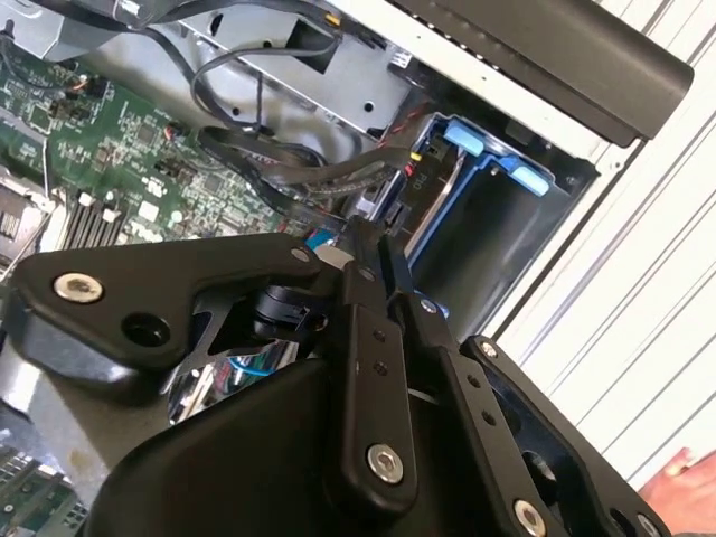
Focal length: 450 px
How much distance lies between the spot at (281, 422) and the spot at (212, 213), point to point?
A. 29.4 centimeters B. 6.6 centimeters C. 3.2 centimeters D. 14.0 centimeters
A
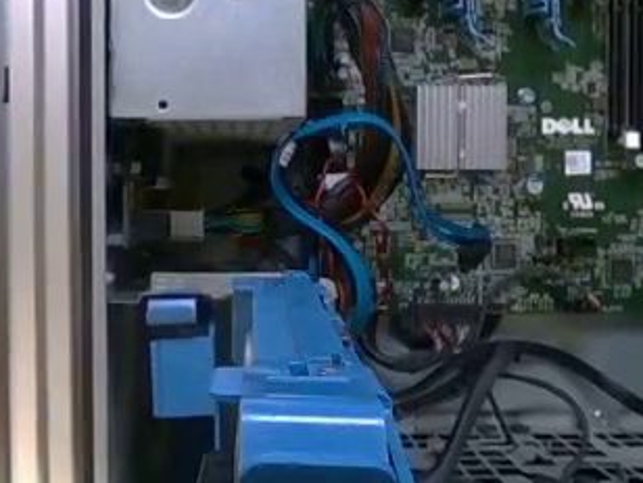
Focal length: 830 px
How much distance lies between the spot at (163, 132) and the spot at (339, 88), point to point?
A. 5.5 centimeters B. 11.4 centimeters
B
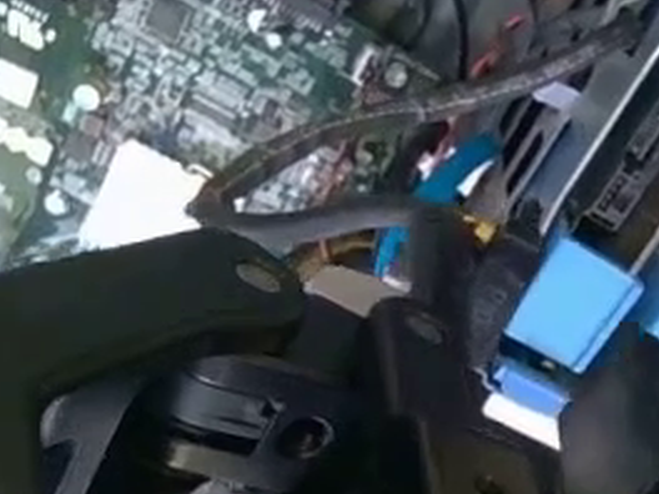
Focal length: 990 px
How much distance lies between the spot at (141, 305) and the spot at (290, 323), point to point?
1.7 centimeters.
